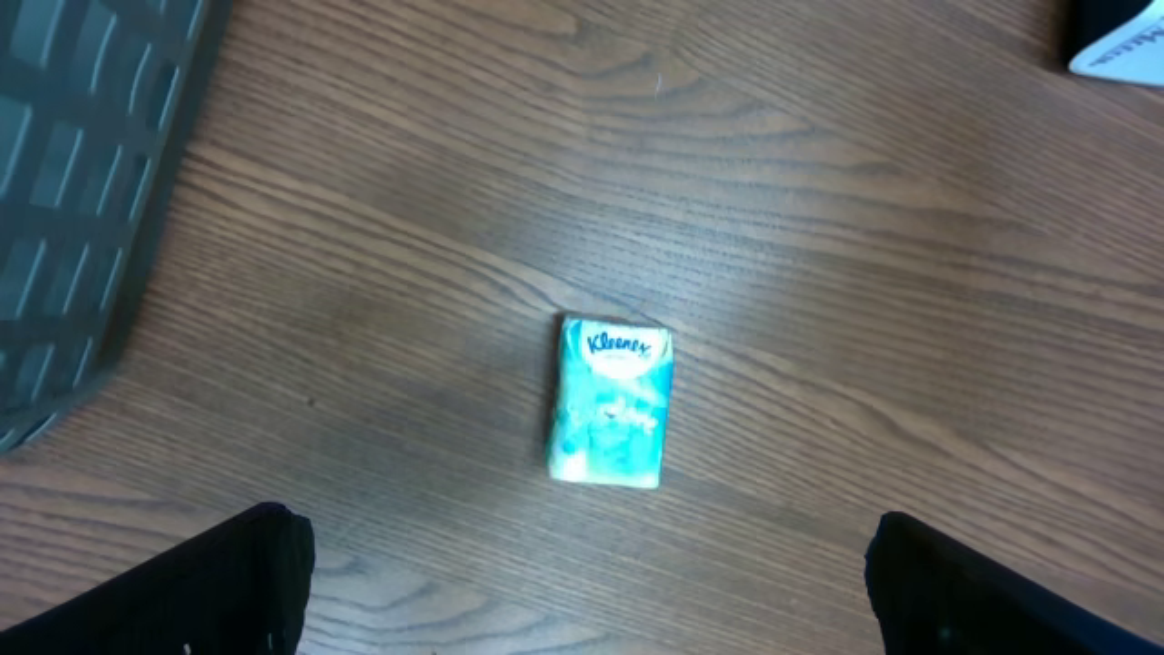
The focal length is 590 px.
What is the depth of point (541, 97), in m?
0.285
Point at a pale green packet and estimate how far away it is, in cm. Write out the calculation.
Location: (615, 355)
Edge pixels: (603, 483), (619, 323)
Apparent size = sqrt((619 - 603)**2 + (483 - 323)**2) = 161 px
Physical size ~ 7.3 cm
Depth = focal length * physical size / apparent size = 590 * 7.3 / 161 = 26.8 cm
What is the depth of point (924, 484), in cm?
32.3
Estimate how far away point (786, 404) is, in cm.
31.0
